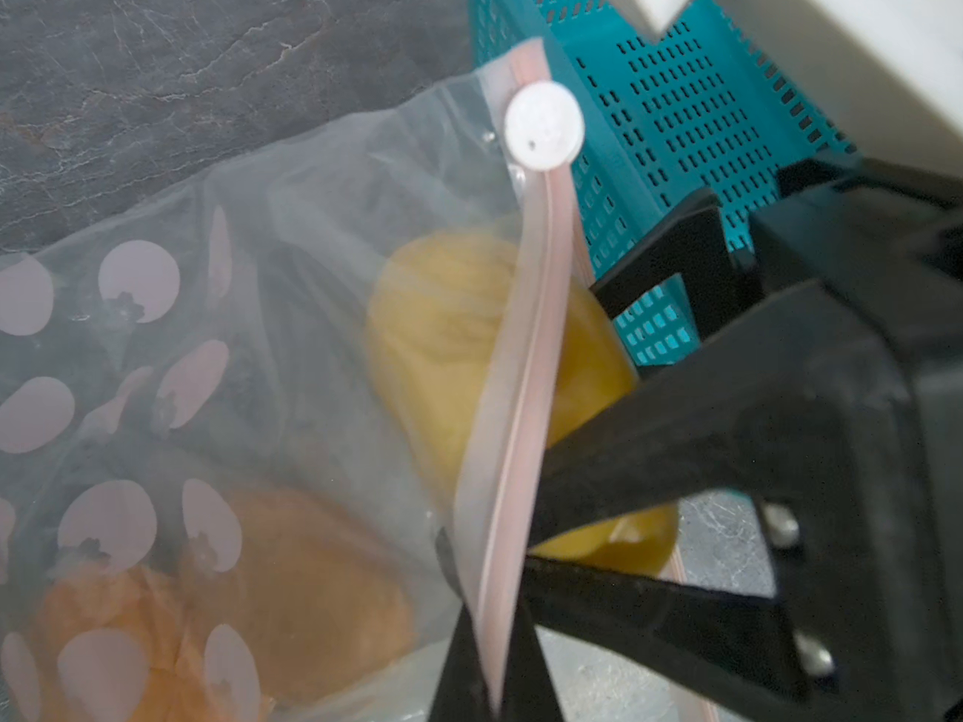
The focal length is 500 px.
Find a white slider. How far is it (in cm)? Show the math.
Position in the image: (542, 127)
Opposite edges: (504, 140), (581, 113)
Size in pixels = √((581 - 504)² + (140 - 113)²) = 82 px
True size ≈ 1.6 cm
Distance = focal length × true size / size in pixels = 500 × 1.6 / 82 = 9.8 cm
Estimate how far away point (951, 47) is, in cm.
7.0
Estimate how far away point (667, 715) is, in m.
0.240
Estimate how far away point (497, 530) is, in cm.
8.2
